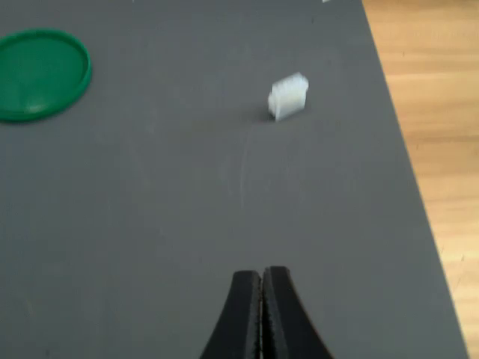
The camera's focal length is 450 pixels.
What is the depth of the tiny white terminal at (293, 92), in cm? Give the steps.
Physical size: about 3.1 cm
Endpoints: (268, 105), (308, 86)
Size in the image = sqrt((308 - 268)^2 + (105 - 86)^2) = 44 px
Depth = focal length * physical size / size in the image = 450 * 3.1 / 44 = 31.7 cm
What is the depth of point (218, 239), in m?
0.280
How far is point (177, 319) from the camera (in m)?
0.257
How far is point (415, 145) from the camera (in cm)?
31.7
